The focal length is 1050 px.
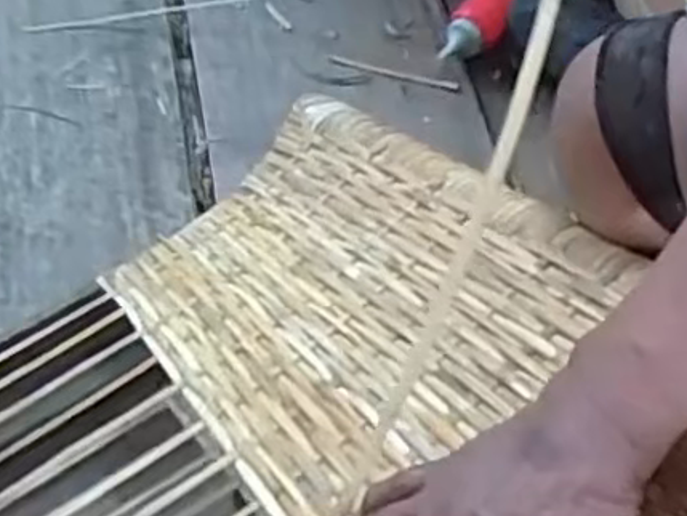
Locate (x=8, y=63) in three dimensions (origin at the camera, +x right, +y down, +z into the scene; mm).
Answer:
(-334, -195, 1051)

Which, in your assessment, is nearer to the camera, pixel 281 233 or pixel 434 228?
pixel 434 228

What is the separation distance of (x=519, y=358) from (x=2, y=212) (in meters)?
0.59

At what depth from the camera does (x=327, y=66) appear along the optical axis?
1.00 m

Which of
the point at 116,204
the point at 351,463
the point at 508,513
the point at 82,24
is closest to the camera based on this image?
the point at 508,513

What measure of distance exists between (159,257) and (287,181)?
0.11 meters

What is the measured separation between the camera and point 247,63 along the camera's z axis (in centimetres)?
100.2

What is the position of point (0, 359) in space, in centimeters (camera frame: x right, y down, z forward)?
(-24.1, 7.1, 75.3)

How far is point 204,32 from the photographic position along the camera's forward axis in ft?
3.40

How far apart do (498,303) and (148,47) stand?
1.993 feet

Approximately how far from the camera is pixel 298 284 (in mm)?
665

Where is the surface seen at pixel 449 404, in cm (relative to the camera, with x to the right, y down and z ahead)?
(5.2, 7.2, 51.9)

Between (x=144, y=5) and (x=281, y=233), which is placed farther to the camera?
(x=144, y=5)

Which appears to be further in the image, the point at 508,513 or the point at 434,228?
the point at 434,228

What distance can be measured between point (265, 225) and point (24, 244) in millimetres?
290

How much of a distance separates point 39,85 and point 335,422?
0.62 metres

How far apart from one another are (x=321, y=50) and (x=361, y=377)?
520 millimetres

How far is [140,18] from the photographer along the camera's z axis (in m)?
1.06

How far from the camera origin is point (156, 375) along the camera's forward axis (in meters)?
0.67

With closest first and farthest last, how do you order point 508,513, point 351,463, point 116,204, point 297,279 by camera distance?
point 508,513 < point 351,463 < point 297,279 < point 116,204

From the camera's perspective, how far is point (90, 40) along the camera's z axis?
104.5cm

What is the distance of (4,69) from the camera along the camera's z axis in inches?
41.23

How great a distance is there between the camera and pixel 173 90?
3.350ft
